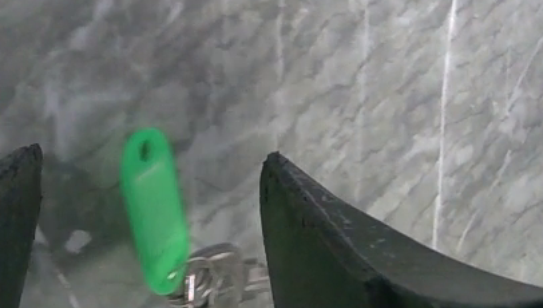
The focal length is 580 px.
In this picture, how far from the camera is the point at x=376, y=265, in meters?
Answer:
About 0.083 m.
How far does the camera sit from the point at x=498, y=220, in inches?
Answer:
The depth is 10.2 in.
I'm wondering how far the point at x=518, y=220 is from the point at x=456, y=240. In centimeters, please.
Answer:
Straight line: 3.6 cm.
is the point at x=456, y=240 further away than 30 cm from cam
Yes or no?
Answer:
no
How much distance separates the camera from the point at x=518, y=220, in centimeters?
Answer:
Roughly 26.7 cm.
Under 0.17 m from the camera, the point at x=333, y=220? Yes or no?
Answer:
yes
